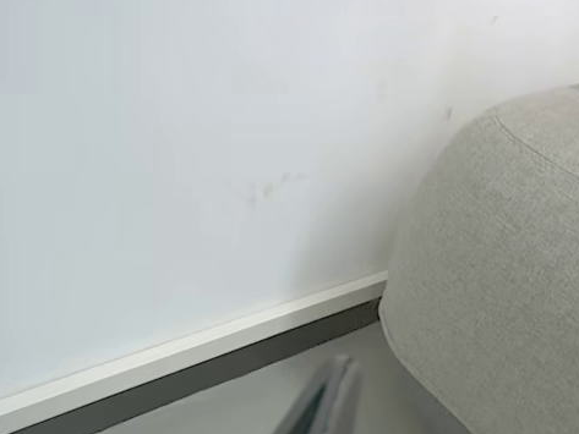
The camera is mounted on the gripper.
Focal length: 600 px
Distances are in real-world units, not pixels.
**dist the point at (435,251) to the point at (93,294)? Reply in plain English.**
roughly 25.6 cm

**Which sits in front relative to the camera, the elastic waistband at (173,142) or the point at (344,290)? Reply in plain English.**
No elastic waistband in view, so I can't say.

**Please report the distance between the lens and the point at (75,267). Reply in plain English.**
Its depth is about 47.7 cm.

